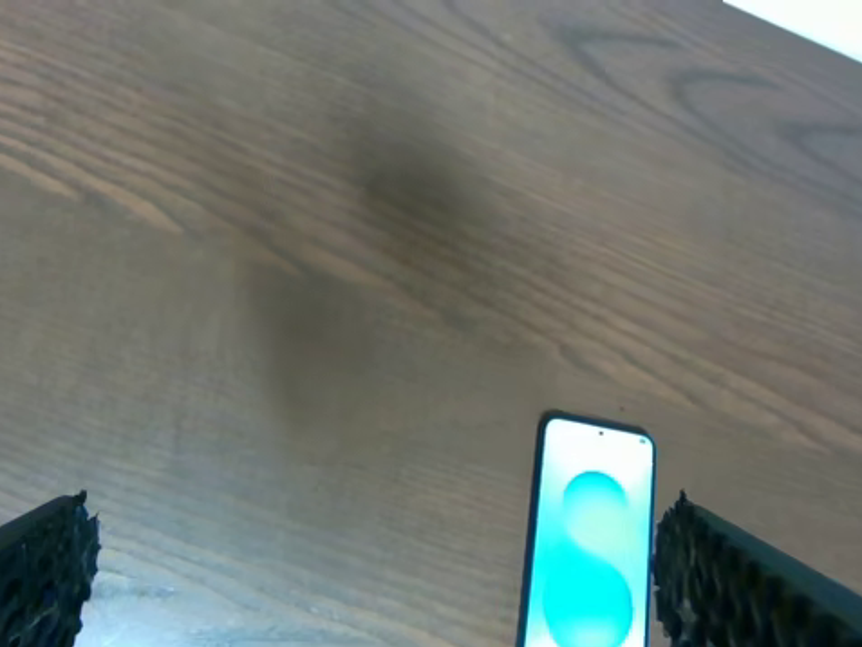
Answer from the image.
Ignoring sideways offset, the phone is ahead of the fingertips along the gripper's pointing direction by 20.4 centimeters.
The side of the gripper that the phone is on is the right.
